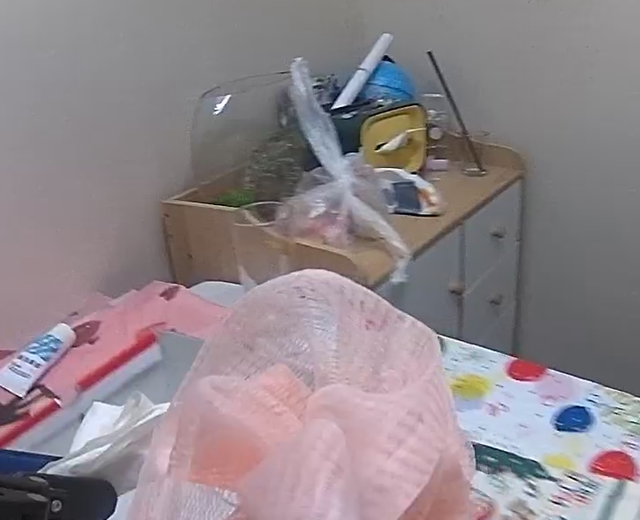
Does the surface at [212, 85] or the surface at [290, 225] sit farther from the camera?
The surface at [212, 85].
Would the surface at [289, 507] be more than 60 mm from the camera in this shot? (yes/no)
Yes.
Of the surface at [473, 389] and the surface at [465, 325], which sits deeper in the scene?
The surface at [465, 325].
Please determine how far apart the surface at [289, 507] and the surface at [212, 85] are. Answer in mm.
Approx. 939 mm.
At what distance from the camera does the surface at [432, 255] appear? Answer in mm.
Approx. 923 mm.
The surface at [148, 134]: less than 500 mm from camera? (yes/no)
No.
dist the surface at [473, 389] to the surface at [148, 134]? Answer in mm.
Approx. 574 mm.
